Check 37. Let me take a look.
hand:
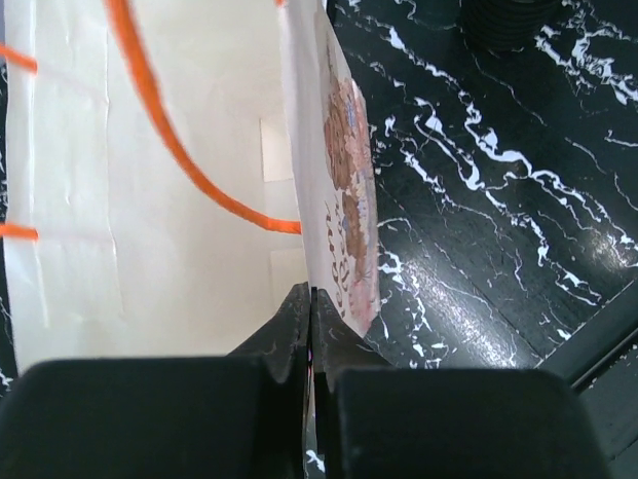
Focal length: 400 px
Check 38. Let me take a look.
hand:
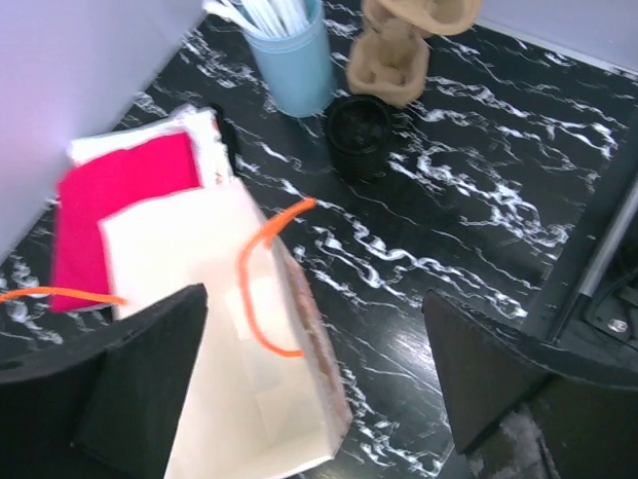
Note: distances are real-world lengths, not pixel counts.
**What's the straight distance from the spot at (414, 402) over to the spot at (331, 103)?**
~45.2 cm

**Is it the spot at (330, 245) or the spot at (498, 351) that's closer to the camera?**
the spot at (498, 351)

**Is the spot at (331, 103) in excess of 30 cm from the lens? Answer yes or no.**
yes

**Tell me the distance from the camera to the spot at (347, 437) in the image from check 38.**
~47.9 cm

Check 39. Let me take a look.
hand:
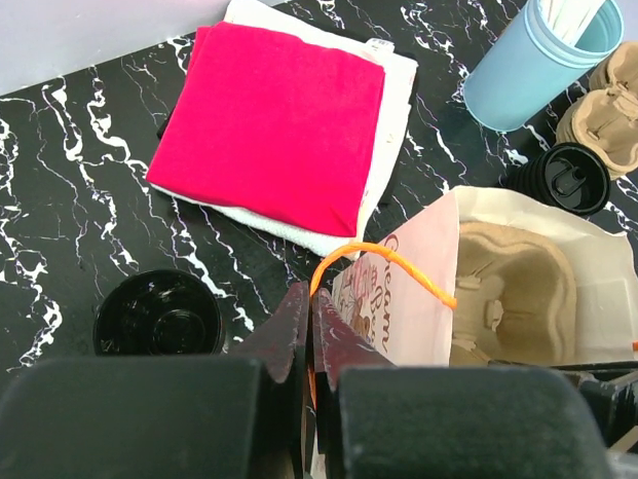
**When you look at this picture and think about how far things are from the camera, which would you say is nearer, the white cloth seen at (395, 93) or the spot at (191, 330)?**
the spot at (191, 330)

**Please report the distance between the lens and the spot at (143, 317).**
~34.7 cm

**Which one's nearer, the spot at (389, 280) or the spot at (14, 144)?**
the spot at (389, 280)

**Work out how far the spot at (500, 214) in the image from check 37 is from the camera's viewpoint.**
~41.9 cm

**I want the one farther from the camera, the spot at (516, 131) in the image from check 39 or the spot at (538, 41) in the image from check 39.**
the spot at (516, 131) in the image from check 39

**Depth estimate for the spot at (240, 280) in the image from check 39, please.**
~44.9 cm

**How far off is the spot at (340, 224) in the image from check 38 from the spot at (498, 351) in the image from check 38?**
~48.1 cm

